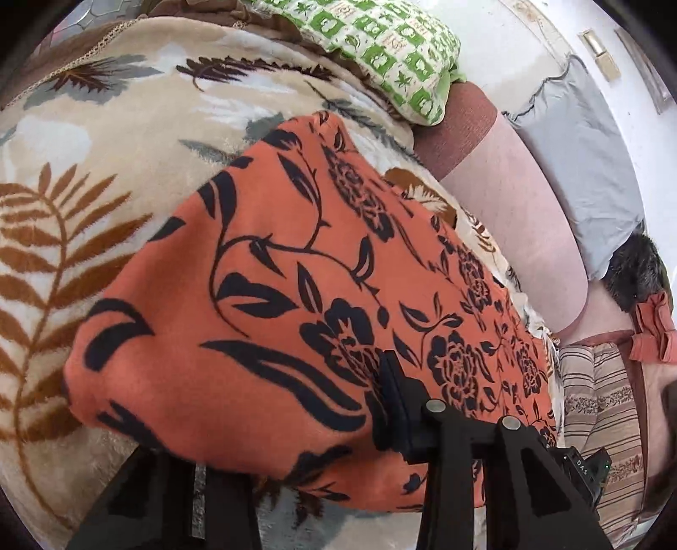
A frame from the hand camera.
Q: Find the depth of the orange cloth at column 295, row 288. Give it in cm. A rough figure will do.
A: It's roughly 10 cm from the lens.
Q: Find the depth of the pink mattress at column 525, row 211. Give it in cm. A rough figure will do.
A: It's roughly 41 cm from the lens.
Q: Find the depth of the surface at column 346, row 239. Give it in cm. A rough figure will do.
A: It's roughly 14 cm from the lens.
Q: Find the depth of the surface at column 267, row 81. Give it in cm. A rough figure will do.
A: It's roughly 20 cm from the lens.
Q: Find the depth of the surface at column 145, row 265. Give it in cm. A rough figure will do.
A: It's roughly 6 cm from the lens.
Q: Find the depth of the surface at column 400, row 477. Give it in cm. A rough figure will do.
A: It's roughly 8 cm from the lens.
